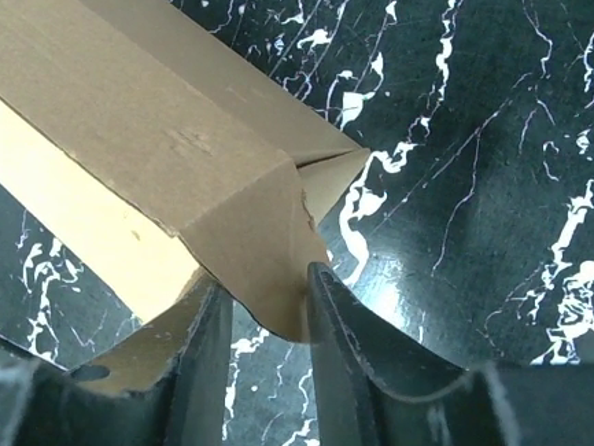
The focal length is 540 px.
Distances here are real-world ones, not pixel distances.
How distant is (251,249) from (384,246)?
0.667 ft

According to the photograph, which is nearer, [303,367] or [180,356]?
[180,356]

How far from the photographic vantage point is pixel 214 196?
14.3cm

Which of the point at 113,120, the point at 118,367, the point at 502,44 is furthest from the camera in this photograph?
the point at 502,44

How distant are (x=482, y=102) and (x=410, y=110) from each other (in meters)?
0.041

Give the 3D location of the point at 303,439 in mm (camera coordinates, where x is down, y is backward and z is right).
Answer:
(145, -367, 4)

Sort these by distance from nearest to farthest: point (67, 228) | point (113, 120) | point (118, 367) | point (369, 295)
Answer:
point (118, 367) → point (113, 120) → point (67, 228) → point (369, 295)

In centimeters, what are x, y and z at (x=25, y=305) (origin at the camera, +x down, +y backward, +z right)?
(6.4, -40.9, -21.1)

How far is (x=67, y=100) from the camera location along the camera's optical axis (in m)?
0.162

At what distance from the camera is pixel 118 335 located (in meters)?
0.392

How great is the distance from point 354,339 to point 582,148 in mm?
274

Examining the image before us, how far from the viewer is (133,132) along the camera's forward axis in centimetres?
15.7

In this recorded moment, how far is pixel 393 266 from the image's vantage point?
0.341 metres

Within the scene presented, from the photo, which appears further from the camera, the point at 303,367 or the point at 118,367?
the point at 303,367

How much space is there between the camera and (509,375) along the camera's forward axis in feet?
0.113

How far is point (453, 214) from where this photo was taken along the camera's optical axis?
1.080 feet

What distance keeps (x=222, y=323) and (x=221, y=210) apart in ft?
0.165

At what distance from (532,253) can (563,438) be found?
1.029 ft

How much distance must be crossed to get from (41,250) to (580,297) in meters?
0.368

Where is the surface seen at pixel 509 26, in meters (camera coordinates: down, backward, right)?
(-0.114, -0.311, 0.123)

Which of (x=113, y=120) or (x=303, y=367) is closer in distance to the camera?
(x=113, y=120)

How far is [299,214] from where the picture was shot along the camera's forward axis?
16.3 centimetres

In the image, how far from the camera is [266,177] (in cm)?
15.3
